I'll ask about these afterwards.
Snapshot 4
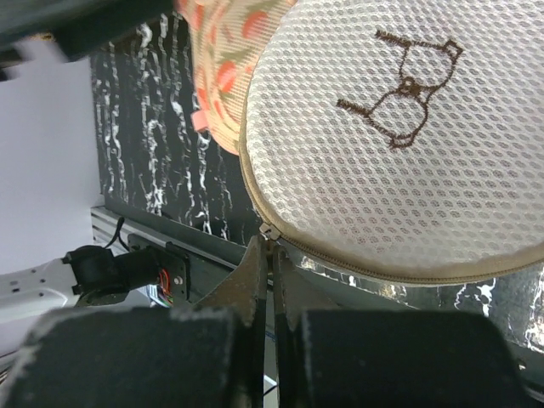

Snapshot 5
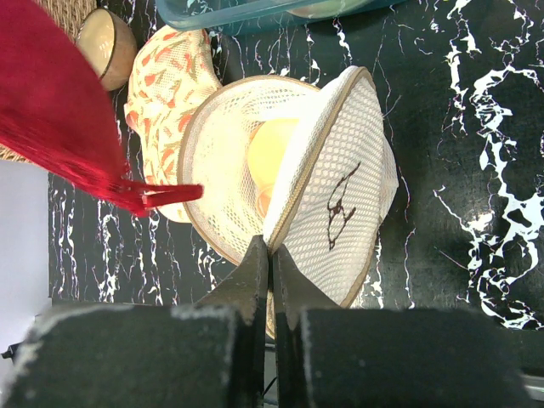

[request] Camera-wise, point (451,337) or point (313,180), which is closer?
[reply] Pretty sure it's point (451,337).
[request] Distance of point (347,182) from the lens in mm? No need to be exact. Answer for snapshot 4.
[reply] 132 mm from the camera.
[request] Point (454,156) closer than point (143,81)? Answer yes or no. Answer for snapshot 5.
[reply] Yes.
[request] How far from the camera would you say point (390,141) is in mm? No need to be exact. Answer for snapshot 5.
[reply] Estimated at 328 mm.
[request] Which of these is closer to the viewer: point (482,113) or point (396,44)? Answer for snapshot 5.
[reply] Point (482,113) is nearer the lens.
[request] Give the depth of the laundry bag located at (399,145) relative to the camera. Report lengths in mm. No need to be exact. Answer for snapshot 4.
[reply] About 131 mm.
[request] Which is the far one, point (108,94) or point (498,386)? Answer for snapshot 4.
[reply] The more distant is point (108,94).
